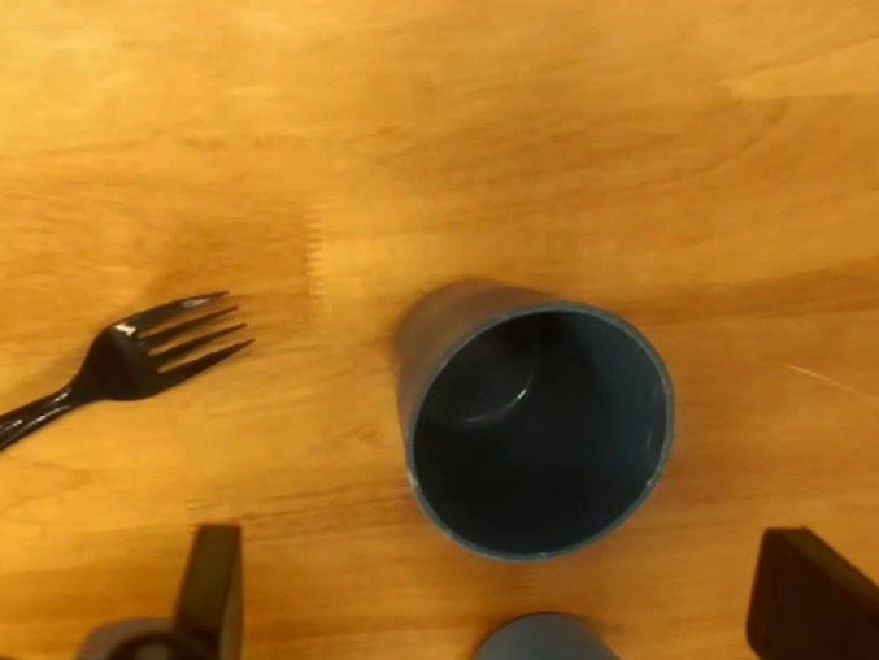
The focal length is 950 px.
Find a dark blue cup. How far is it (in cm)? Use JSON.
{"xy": [534, 380], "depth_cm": 34.5}
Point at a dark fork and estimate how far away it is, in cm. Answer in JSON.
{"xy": [130, 369], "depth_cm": 32.8}
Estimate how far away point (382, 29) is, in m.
0.302
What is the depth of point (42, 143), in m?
0.304
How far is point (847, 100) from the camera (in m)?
0.324
